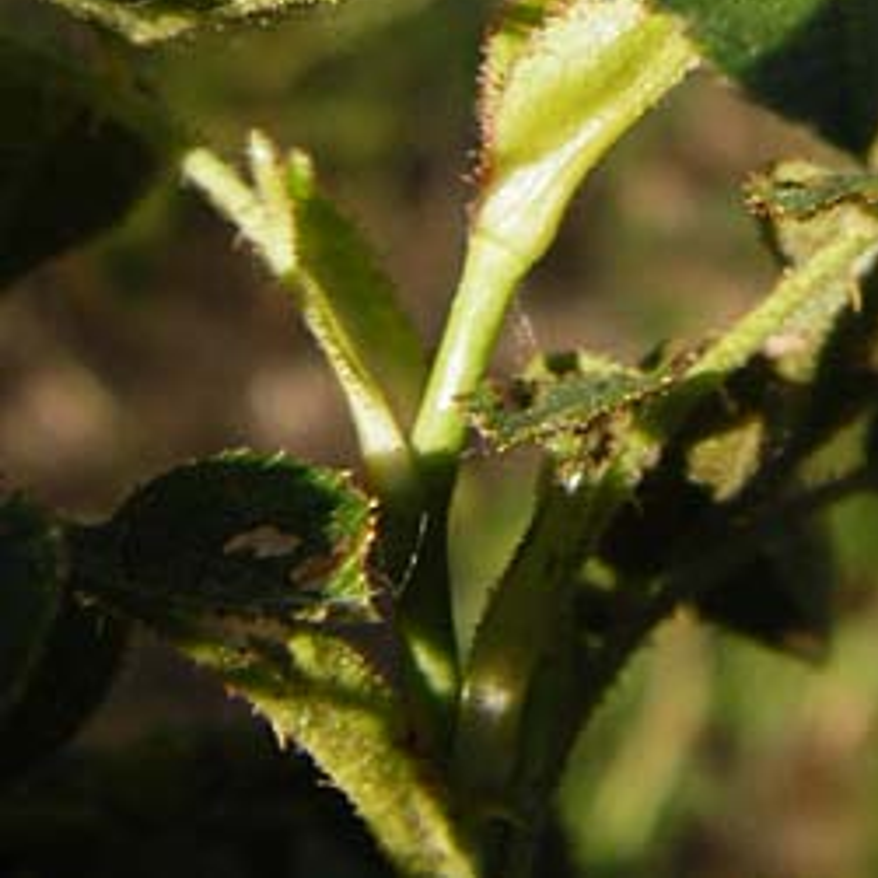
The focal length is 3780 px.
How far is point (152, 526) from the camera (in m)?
0.14
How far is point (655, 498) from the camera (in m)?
0.16
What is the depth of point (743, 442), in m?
0.15
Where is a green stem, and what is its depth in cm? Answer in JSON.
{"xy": [463, 355], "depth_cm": 14.7}
